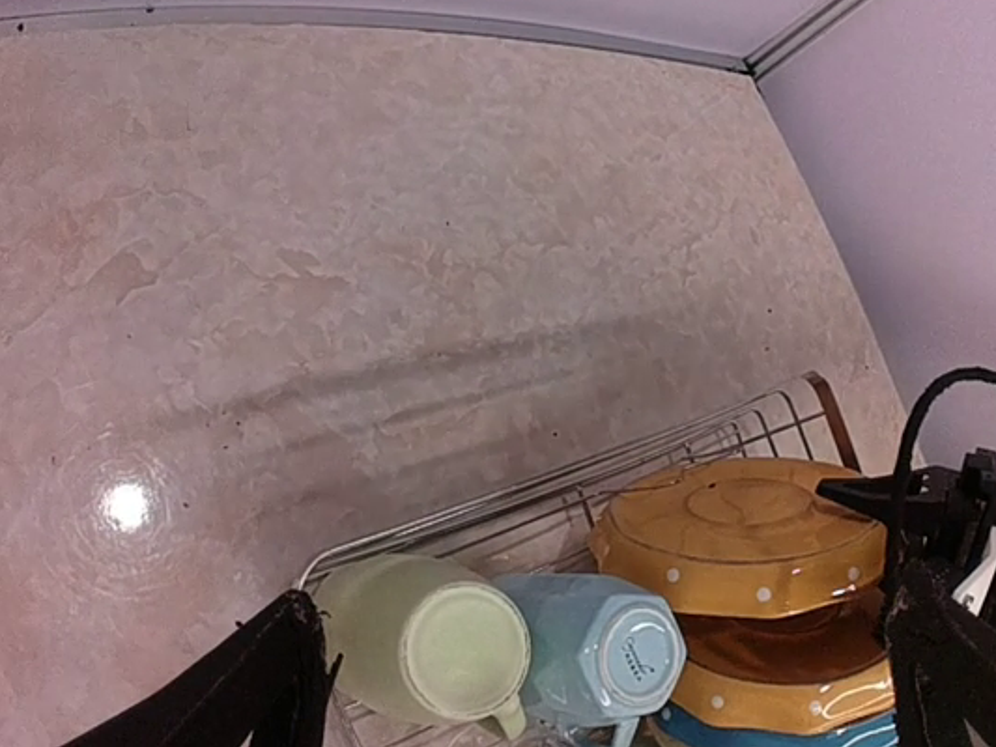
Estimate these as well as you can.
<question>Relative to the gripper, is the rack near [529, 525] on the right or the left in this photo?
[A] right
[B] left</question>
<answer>B</answer>
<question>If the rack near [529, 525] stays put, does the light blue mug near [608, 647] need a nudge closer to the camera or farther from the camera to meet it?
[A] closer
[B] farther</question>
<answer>B</answer>
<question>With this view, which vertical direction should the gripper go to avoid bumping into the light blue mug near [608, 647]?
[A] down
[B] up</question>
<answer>B</answer>
